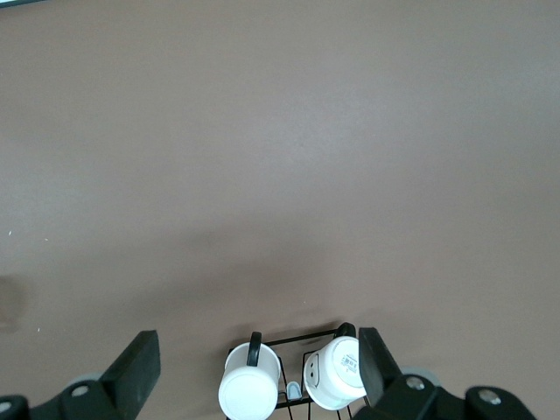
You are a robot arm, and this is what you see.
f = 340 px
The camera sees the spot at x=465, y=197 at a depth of 61.3 centimetres.
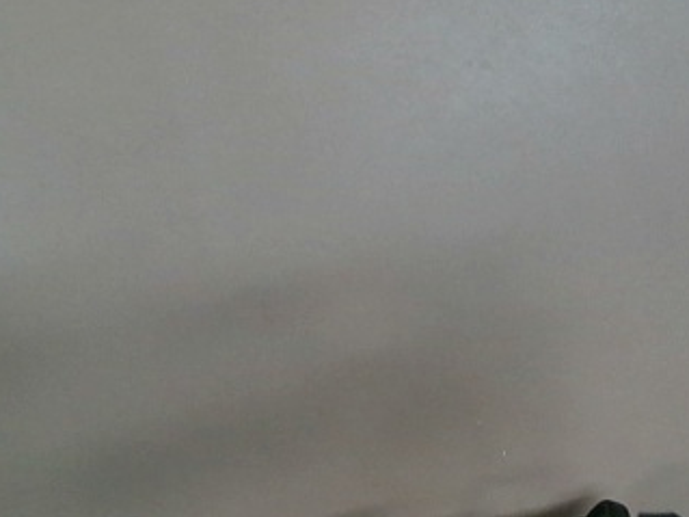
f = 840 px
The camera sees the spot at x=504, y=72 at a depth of 58.7 centimetres.
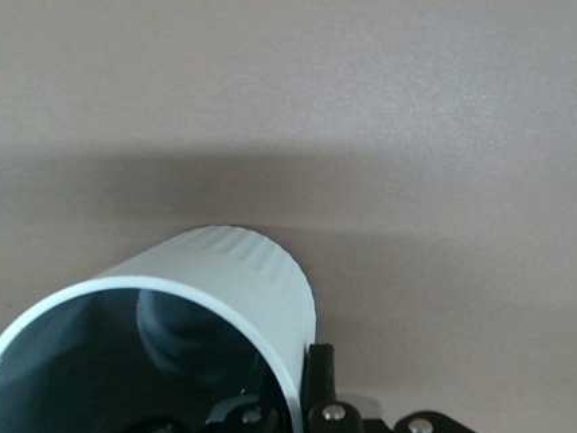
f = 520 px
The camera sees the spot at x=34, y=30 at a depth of 21.0 centimetres.
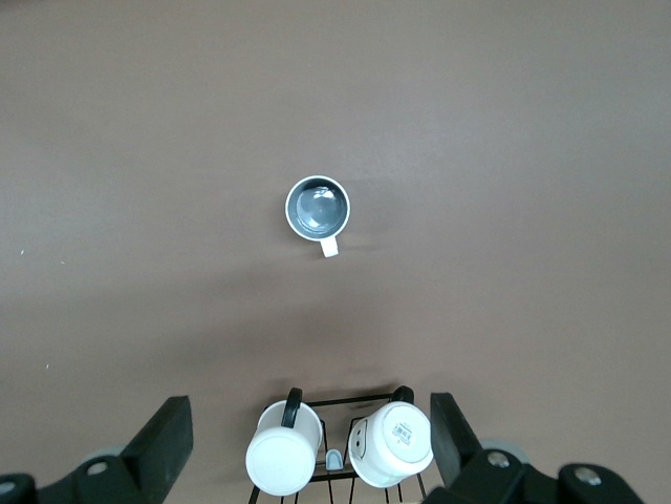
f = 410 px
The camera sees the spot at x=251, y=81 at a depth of 59.0 centimetres.
